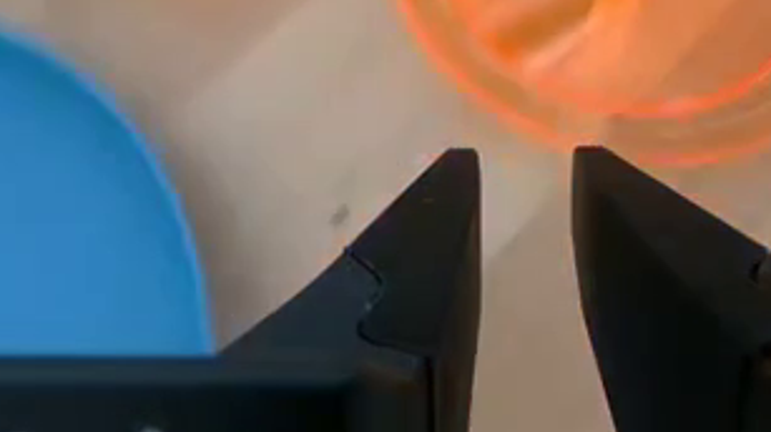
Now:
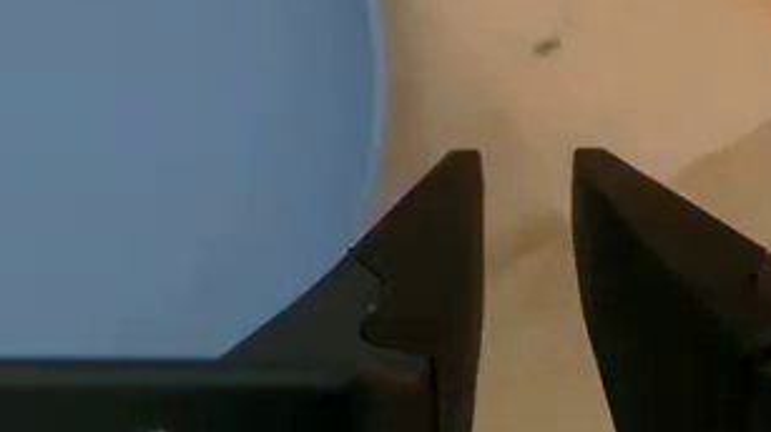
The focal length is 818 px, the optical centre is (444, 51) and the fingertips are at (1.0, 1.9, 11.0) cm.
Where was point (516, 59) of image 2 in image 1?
[318, 232]
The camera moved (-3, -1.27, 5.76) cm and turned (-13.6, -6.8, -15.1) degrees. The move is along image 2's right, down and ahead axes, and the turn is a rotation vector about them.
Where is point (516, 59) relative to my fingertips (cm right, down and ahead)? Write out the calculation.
Same point in image 1: (318, 232)
Lens distortion: small
Corrected for the turn = (318, 232) rotated by (13.6, 6.8, 15.1) degrees = (401, 11)
Shift in x = 401 - 516 = -115 px
Pixels from centre = 401 - 444 = -43 px
Depth = (focal length × move right - pixels from centre × move ahead) / shift = (818 × (-3) - (-43) × 5.76) / (-115) = (-2454 - (-247.68)) / (-115) = -2206.32 / (-115) = 19.2 cm
Right of the camera = (x - centre x) × depth / focal length = (516 - 444) × 19.2 / 818 = 1.7 cm
Down from the camera = (y - centre y) × depth / focal length = (59 - 51) × 19.2 / 818 = 0.2 cm
Offset = (right, down, depth) - fingertips = (1.7, 0.2, 19.2) - (1.0, 1.9, 11.0) = (0.7, -1.7, 8.2) cm
Between the fingers? no
